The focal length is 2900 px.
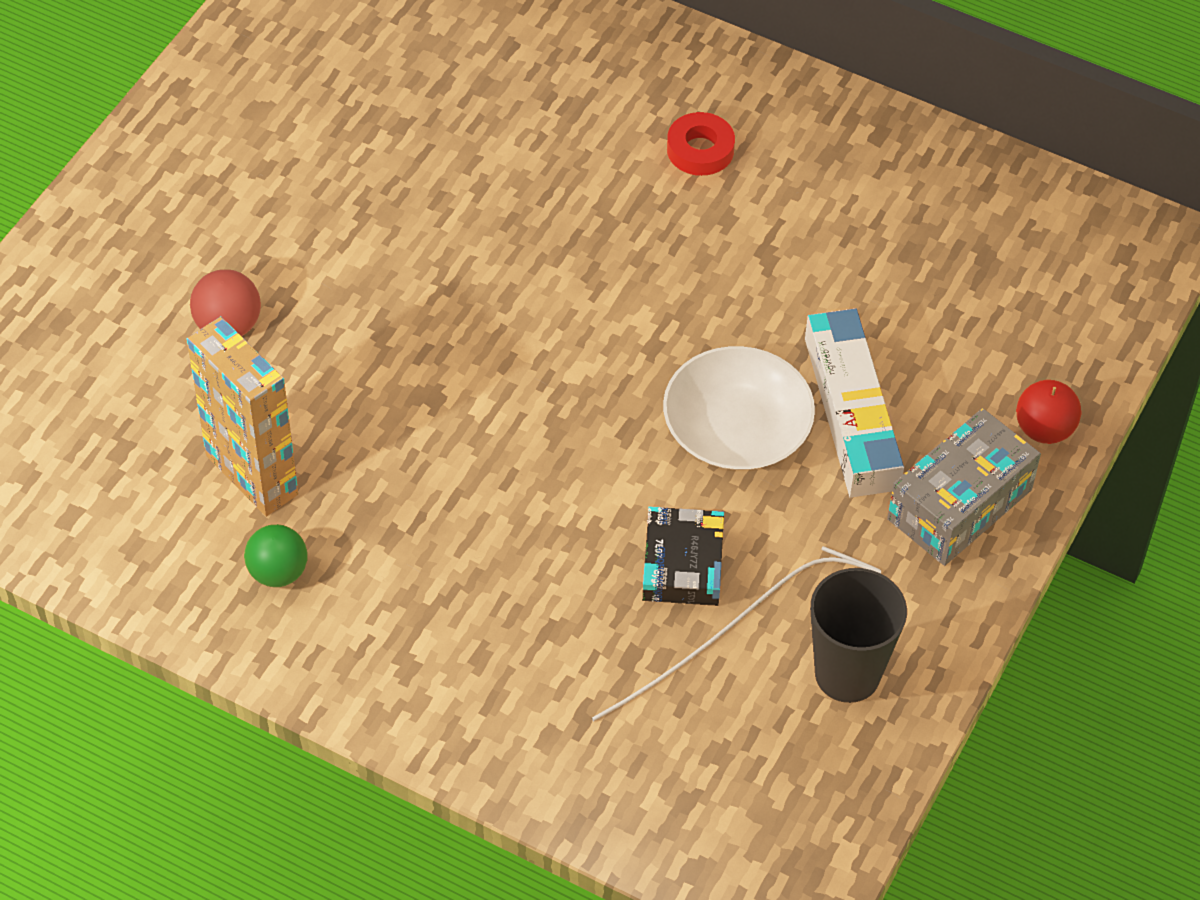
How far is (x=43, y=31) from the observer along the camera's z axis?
3891 millimetres

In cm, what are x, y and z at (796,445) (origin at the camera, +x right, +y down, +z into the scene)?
(18.2, -0.4, 268.1)

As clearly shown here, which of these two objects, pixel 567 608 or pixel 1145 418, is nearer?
pixel 567 608

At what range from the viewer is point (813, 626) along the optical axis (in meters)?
2.488

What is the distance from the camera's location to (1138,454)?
10.594 ft

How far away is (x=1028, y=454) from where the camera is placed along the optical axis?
2.643 meters

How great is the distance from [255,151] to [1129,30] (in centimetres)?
149.1

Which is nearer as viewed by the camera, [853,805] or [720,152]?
[853,805]

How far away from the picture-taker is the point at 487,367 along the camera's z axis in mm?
2765

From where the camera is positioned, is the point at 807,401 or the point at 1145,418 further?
the point at 1145,418

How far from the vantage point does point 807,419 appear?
106.48 inches

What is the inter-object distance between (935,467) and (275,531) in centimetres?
59.9

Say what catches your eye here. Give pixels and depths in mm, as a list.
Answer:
- bowl (738, 407): 2738 mm

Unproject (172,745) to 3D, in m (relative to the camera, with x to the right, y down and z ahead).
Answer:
(-0.483, 0.334, 3.271)

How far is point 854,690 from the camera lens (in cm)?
253.7

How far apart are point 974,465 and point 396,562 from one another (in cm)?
53.3

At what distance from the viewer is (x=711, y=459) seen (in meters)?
2.690

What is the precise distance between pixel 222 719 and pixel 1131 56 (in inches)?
60.67
